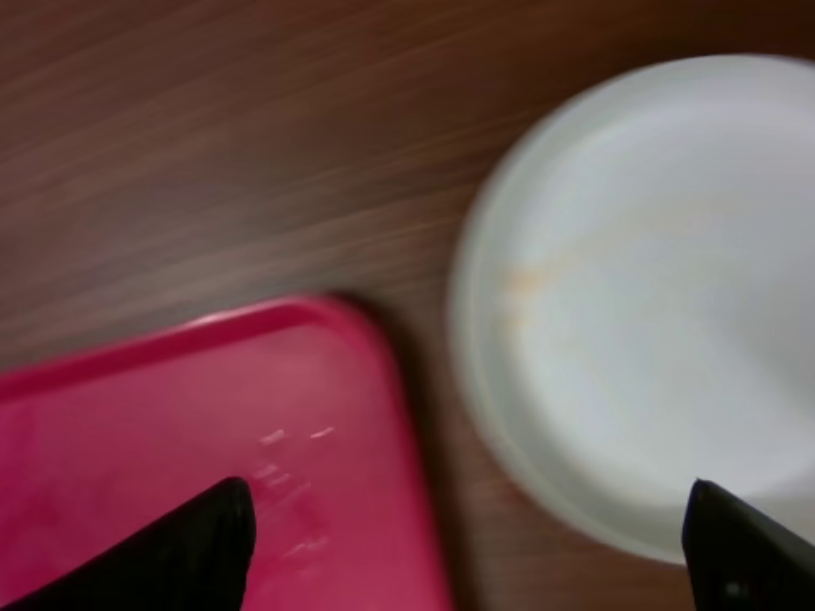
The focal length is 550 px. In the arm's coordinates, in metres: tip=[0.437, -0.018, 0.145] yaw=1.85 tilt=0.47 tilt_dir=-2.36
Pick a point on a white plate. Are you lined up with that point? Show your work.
White plate: pixel (732, 291)
Where the gripper would land: (550, 379)
Offset right in the image ≈ 0.072 m
Offset up in the image ≈ 0.039 m
Image right, in the arm's axes = (cos(yaw), sin(yaw)) = (cos(1.85), sin(1.85)) = (-0.276, 0.961)
Image up, in the arm's axes = (-sin(yaw), cos(yaw)) = (-0.961, -0.276)
Move = offset right × image right + offset up × image up = 0.072 × (-0.276, 0.961) + 0.039 × (-0.961, -0.276) = (-0.057, 0.058) m
New position = tip + move = (0.437, -0.018) + (-0.057, 0.058) = (0.380, 0.040) m
Length of the move = √((-0.057)² + 0.058²) = 0.081 m
Lined up (within 0.02 m)? 0.081 ≥ 0.02, so no
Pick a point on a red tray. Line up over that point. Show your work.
Red tray: pixel (78, 442)
Where the gripper would land: (550, 379)
Offset right in the image ≈ -0.272 m
Offset up in the image ≈ -0.050 m
Image right, in the arm's axes = (cos(yaw), sin(yaw)) = (cos(1.85), sin(1.85)) = (-0.276, 0.961)
Image up, in the arm's axes = (-sin(yaw), cos(yaw)) = (-0.961, -0.276)
Move = offset right × image right + offset up × image up = -0.272 × (-0.276, 0.961) + (-0.050) × (-0.961, -0.276) = (0.123, -0.248) m
New position = tip + move = (0.437, -0.018) + (0.123, -0.248) = (0.560, -0.266) m
Length of the move = √(0.123² + (-0.248)²) = 0.277 m
Lined up to begin with (within 0.02 m)? 0.277 ≥ 0.02, so no
